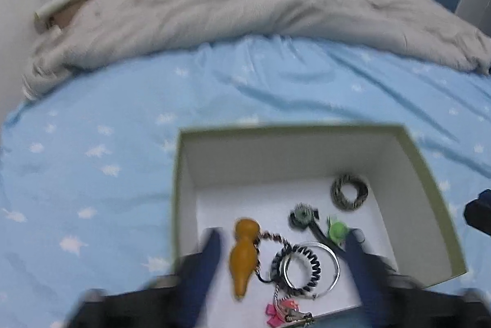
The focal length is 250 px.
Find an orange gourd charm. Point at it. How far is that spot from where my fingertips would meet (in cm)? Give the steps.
Where the fingertips would meet: at (281, 233), depth ≈ 13.1 cm
Orange gourd charm: at (243, 260), depth ≈ 24.1 cm
Forward = object depth − fingertip depth = 24.1 − 13.1 = 11.0 cm
Right of the fingertips ≈ -3.9 cm
Down from the fingertips ≈ 5.9 cm
Total distance = √(forward² + right² + down²) = √(11.0² + (-3.9)² + 5.9²) = 13.1 cm
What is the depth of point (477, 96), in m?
0.601
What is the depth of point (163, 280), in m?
0.078
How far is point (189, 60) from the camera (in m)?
0.463
